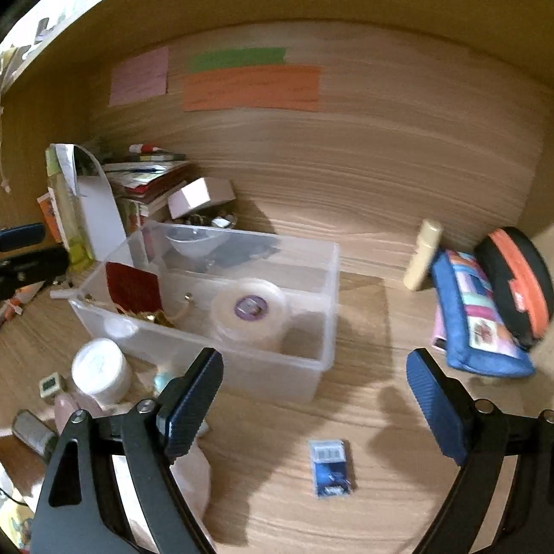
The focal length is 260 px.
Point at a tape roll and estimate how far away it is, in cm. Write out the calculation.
Location: (252, 309)
Edges: (211, 307), (290, 318)
Size in pixels = √((290 - 211)² + (318 - 307)²) = 80 px
Physical size ≈ 6.6 cm
Depth = focal length · physical size / size in pixels = 260 · 6.6 / 80 = 21.4 cm
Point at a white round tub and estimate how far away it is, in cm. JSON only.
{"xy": [100, 371], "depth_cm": 17.5}
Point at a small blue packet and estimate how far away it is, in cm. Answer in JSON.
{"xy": [330, 467], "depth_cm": 16.7}
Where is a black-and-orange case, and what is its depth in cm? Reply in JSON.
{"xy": [518, 281], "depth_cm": 20.9}
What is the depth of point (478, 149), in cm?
25.6
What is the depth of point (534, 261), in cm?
20.2
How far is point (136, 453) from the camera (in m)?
0.05
